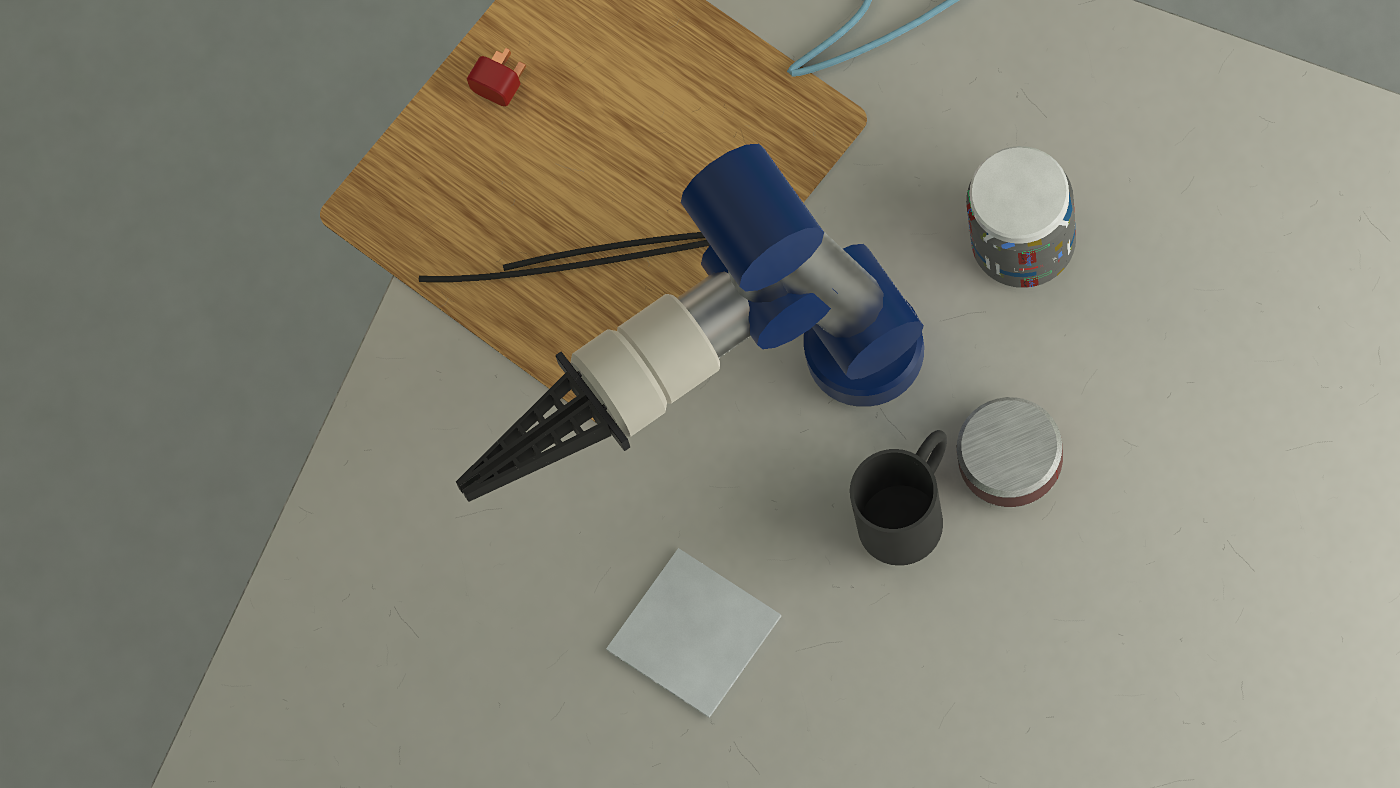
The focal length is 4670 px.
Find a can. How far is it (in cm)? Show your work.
Location: (1010, 452)
Edge pixels: (1010, 397), (1010, 506)
Apparent span = 506 - 397 = 109 px
True span ≈ 9.0 cm
Distance from the camera = focal length × true span / apparent span = 4670 × 9.0 / 109 = 385.6 cm
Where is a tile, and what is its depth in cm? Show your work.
Location: (693, 632)
Edge pixels: (657, 683), (729, 581)
Apparent span = √((729 - 657)² + (683 - 581)²) = 125 px
True span ≈ 10.2 cm
Distance from the camera = focal length × true span / apparent span = 4670 × 10.2 / 125 = 381.1 cm
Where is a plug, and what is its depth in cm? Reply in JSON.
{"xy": [495, 78], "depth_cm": 390.3}
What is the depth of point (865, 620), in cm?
375.8
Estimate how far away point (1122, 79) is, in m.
3.89
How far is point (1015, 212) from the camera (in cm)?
373.7
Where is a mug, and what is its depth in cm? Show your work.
Location: (899, 502)
Edge pixels: (893, 564), (899, 449)
Apparent span = √((899 - 893)² + (564 - 449)²) = 115 px
True span ≈ 9.6 cm
Distance from the camera = focal length × true span / apparent span = 4670 × 9.6 / 115 = 389.8 cm
